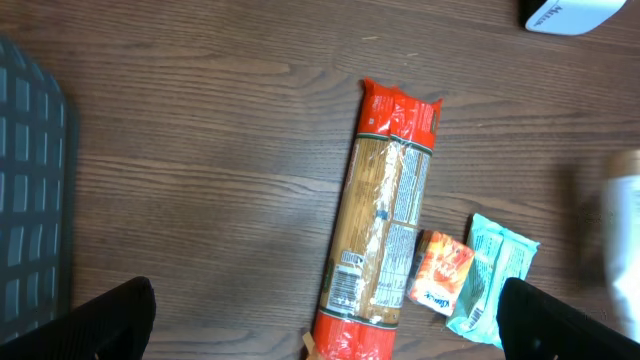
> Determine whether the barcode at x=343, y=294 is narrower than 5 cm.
yes
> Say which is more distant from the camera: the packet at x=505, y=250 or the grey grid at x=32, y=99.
packet
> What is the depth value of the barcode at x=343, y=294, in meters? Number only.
0.316
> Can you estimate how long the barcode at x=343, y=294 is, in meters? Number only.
0.038
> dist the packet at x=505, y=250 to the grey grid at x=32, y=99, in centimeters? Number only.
45.7
